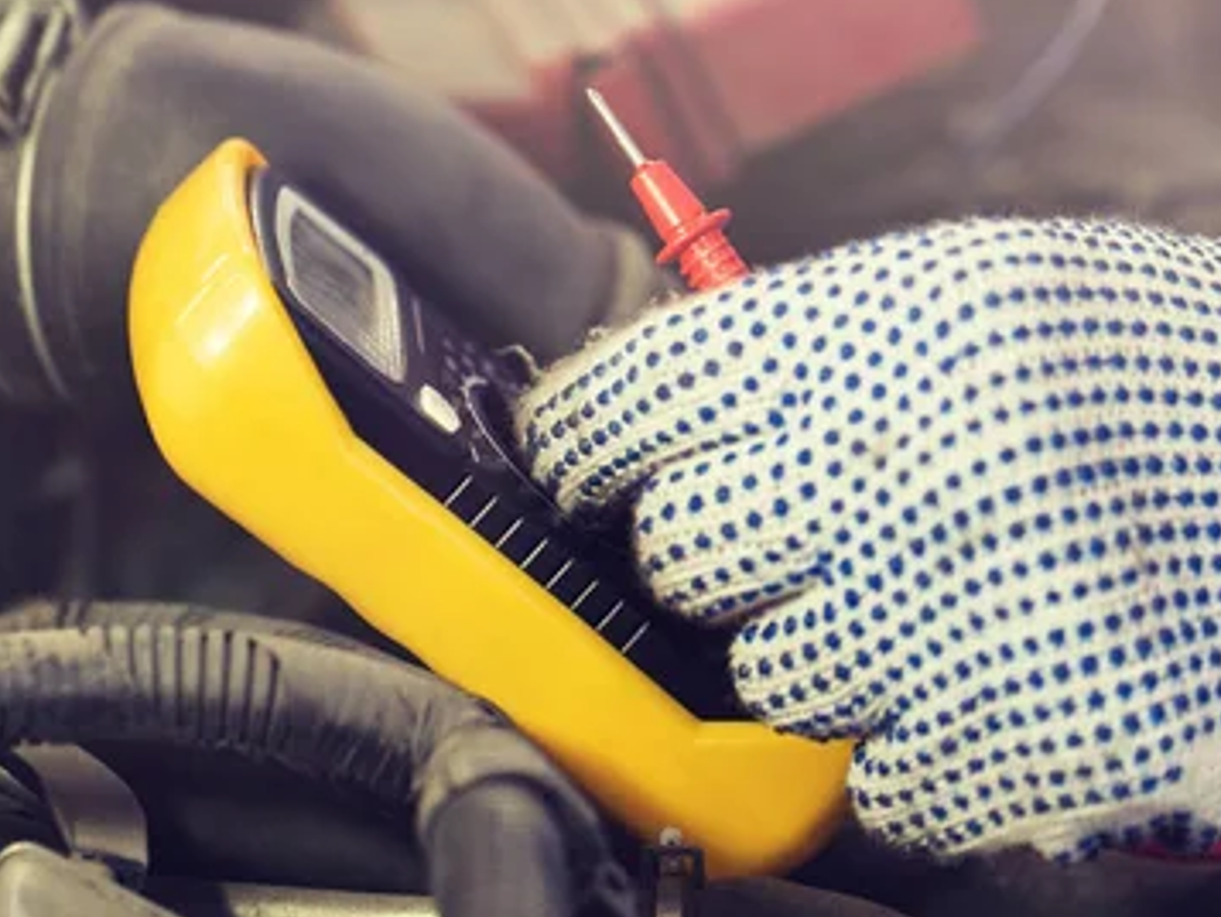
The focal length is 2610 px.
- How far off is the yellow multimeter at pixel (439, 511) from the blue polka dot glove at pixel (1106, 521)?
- 10.9 cm
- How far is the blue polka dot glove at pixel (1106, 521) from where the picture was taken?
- 42.3 cm
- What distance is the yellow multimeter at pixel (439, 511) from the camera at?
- 43.1 cm
